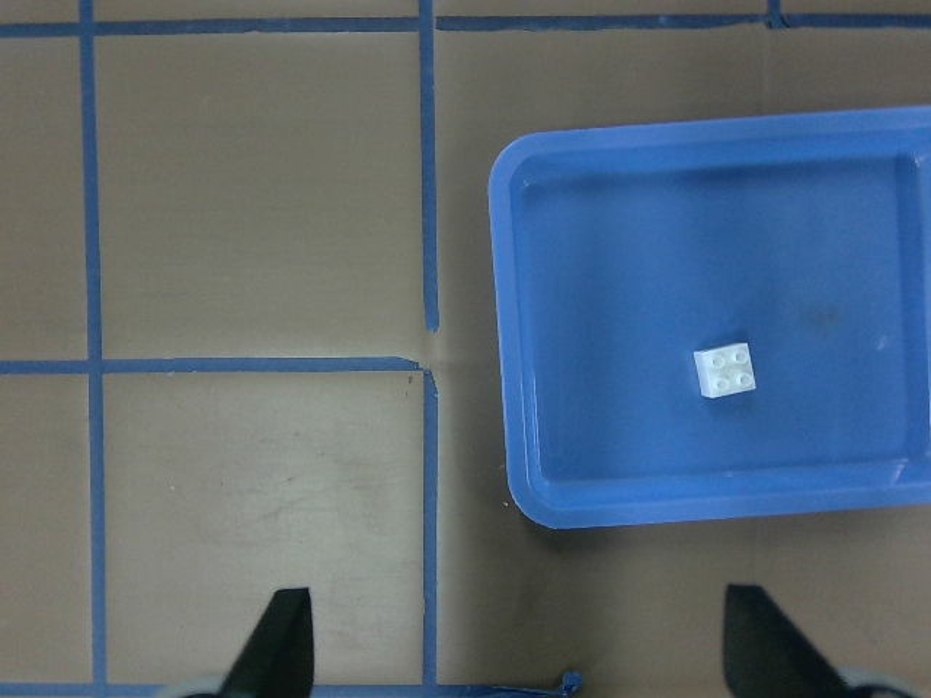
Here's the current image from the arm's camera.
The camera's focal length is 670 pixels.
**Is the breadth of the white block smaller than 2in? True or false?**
True.

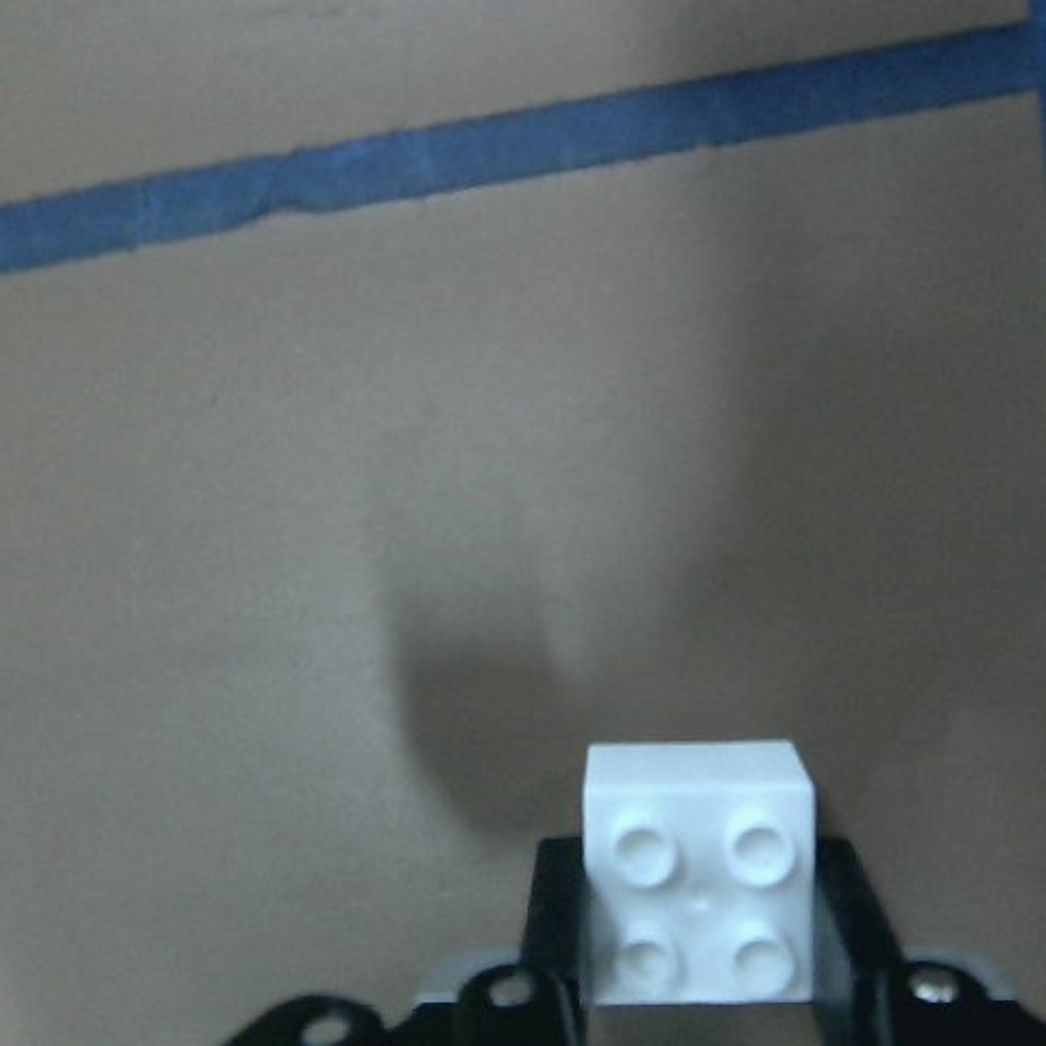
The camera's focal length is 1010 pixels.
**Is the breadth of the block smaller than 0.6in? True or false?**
False.

